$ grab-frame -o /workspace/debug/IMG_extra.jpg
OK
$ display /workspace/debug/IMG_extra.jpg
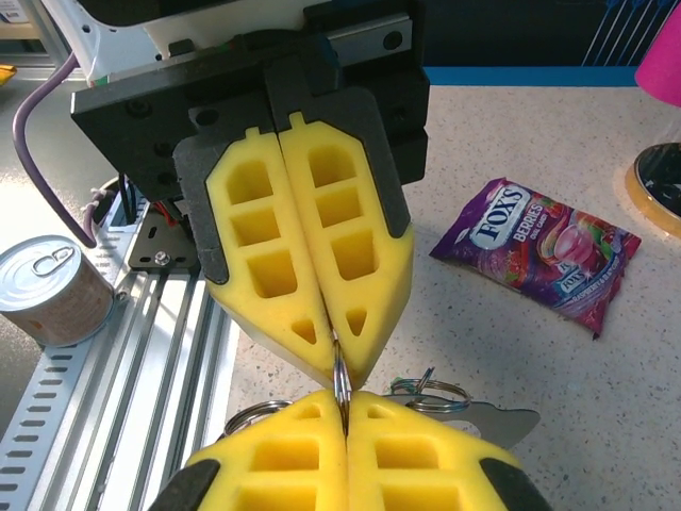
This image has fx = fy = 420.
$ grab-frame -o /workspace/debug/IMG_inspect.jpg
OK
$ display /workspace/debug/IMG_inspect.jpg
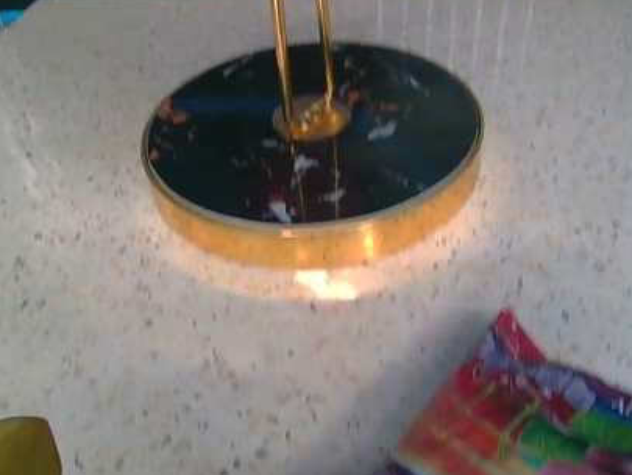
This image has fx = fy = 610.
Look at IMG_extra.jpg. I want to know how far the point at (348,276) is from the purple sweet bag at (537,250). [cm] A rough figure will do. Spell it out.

Thirty-three centimetres.

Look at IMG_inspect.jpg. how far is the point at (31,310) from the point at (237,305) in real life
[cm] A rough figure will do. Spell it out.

Eight centimetres.

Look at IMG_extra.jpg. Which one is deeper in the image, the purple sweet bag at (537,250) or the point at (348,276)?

The purple sweet bag at (537,250).

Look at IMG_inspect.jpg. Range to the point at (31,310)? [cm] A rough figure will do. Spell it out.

Twenty-four centimetres.

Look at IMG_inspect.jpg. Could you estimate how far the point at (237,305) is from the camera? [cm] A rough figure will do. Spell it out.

Twenty-three centimetres.

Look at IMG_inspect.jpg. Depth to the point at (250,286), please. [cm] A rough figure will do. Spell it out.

Twenty-three centimetres.

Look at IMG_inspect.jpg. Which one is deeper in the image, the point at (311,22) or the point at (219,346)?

The point at (311,22).

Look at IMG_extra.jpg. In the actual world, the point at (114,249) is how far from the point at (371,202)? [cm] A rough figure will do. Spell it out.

Forty centimetres.

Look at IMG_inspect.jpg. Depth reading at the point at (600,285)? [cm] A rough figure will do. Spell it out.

Twenty-two centimetres.

